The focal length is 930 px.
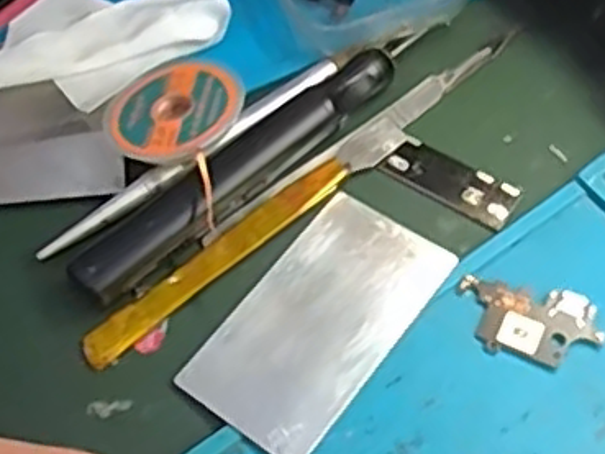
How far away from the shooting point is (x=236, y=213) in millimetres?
290

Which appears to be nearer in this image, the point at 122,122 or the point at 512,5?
the point at 122,122

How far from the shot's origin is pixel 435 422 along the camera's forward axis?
256mm

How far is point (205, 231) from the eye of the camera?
285 millimetres

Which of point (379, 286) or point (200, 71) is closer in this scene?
point (379, 286)

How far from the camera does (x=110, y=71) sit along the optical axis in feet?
1.040

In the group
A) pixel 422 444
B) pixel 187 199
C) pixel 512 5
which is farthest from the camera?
pixel 512 5

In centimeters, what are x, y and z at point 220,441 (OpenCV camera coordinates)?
(-2.3, 6.0, 25.8)

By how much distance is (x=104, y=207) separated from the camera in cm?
29.2

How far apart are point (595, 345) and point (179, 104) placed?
14.9 centimetres

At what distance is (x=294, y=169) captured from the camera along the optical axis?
29.8cm

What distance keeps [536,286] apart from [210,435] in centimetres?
10.5

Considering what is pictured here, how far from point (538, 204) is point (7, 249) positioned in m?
0.167

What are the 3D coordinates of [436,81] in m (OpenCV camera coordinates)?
(0.045, -0.049, 0.312)

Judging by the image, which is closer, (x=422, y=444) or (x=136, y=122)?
(x=422, y=444)

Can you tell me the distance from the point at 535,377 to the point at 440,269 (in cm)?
4.2

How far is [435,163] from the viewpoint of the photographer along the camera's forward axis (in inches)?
11.79

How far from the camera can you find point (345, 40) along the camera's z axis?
1.015ft

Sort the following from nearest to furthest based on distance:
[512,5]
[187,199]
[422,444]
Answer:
[422,444] → [187,199] → [512,5]

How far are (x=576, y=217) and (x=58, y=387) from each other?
0.164m

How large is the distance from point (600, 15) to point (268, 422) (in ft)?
0.566

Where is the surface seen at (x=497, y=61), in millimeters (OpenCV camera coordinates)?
(67, -57, 316)

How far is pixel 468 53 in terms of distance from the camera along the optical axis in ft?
1.040
